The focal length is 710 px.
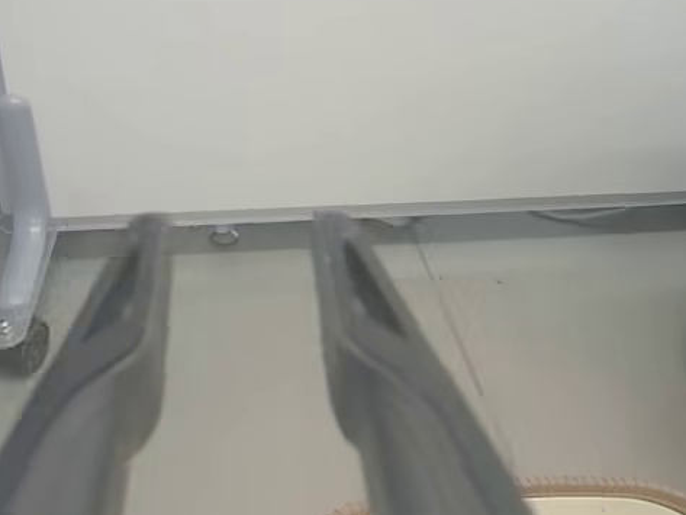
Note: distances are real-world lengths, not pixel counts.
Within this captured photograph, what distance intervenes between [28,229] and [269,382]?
334mm

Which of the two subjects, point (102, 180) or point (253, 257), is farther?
point (253, 257)

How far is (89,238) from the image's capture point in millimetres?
951

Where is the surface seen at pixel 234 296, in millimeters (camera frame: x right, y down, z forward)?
(-136, 49, 882)

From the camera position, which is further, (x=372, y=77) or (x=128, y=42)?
(x=372, y=77)

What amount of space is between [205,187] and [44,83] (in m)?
0.23

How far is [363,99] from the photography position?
825 mm

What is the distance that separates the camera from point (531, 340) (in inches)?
34.40

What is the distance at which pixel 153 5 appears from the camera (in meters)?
0.70

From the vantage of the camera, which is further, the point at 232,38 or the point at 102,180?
the point at 102,180

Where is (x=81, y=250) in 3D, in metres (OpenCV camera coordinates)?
(-0.352, -0.008, 0.926)

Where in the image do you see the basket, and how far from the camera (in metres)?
(601, 488), 0.529 metres

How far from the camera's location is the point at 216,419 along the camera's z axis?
0.73m

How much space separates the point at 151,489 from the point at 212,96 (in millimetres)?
417

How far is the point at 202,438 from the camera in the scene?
71.3 cm

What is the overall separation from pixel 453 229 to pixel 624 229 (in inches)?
9.87

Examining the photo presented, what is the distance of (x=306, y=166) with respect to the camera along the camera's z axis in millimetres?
867

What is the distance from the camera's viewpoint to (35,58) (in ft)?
2.34
